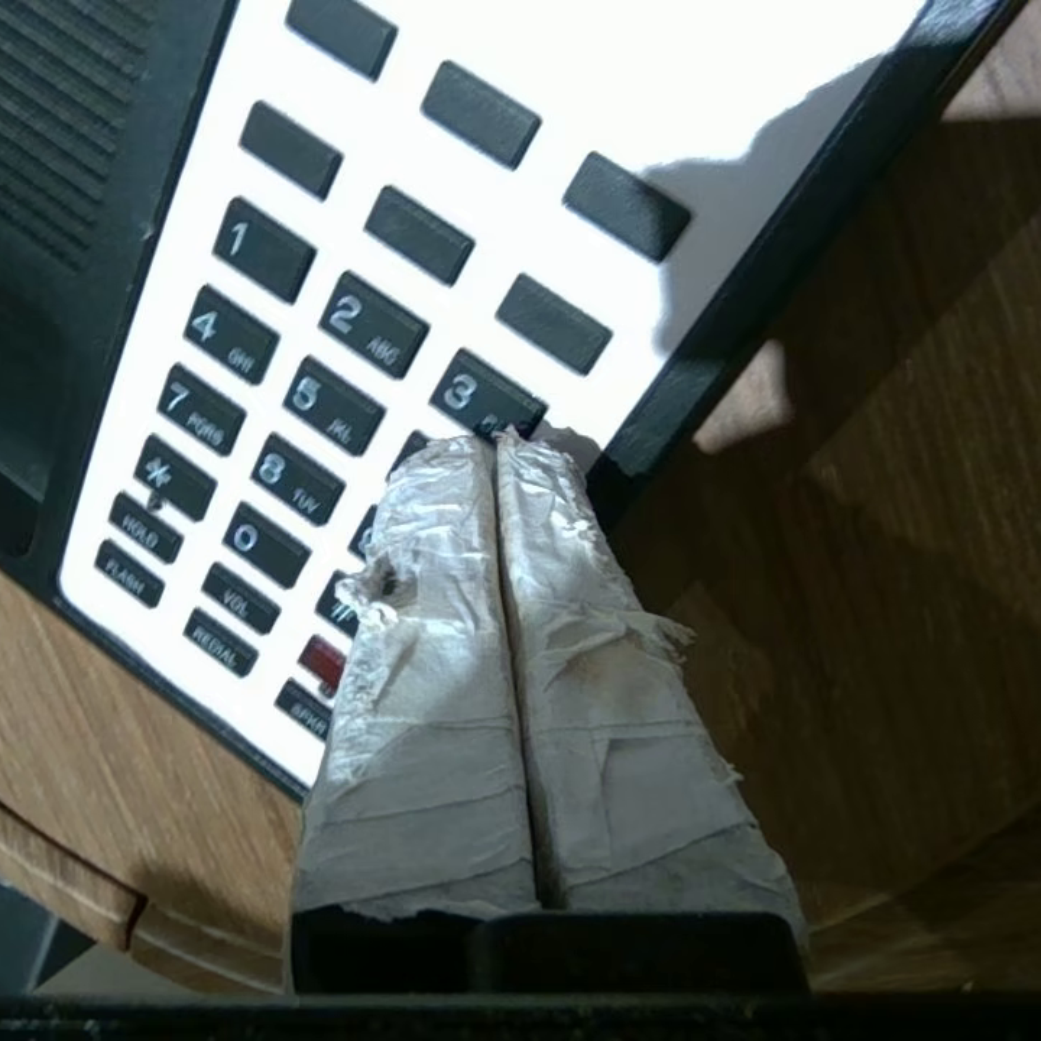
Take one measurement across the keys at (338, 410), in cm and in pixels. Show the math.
Physical size ≈ 1.5 cm
Edge pixels: (293, 379), (374, 435)
Size in the image = sqrt((374 - 293)^2 + (435 - 379)^2) = 98 px
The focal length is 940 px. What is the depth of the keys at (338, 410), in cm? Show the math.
Depth = focal length * physical size / size in the image = 940 * 1.5 / 98 = 14.4 cm
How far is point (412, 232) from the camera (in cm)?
12.1
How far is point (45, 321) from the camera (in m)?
0.159
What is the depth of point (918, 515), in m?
0.150
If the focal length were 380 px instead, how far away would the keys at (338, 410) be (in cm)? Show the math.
Depth = focal length * physical size / size in the image = 380 * 1.5 / 98 = 5.8 cm
